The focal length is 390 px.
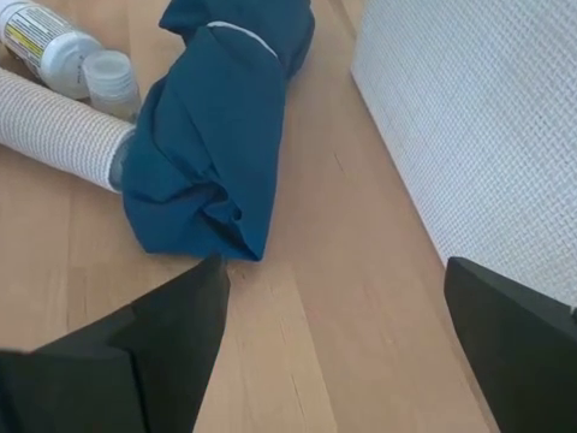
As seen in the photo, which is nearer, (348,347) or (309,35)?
(348,347)

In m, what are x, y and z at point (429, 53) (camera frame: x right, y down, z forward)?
(0.099, -0.114, 0.268)

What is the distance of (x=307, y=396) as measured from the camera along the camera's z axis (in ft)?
0.746

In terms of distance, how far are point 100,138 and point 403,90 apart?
226 mm

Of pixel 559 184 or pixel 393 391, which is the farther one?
pixel 393 391

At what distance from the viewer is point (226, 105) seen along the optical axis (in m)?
0.249

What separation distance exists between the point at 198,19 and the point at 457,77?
202 millimetres

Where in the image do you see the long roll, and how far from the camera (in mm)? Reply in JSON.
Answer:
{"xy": [17, 98], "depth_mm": 256}

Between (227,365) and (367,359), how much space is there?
0.088 metres

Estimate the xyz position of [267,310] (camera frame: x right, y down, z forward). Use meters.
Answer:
(-0.013, 0.061, 0.253)

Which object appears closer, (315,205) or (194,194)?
(194,194)

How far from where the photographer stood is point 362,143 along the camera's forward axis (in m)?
0.359

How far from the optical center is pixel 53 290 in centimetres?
23.6

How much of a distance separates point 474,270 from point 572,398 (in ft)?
0.118

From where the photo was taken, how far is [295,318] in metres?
0.253

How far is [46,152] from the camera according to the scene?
257 millimetres

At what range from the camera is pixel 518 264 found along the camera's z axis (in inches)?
8.56

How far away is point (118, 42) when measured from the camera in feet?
1.228
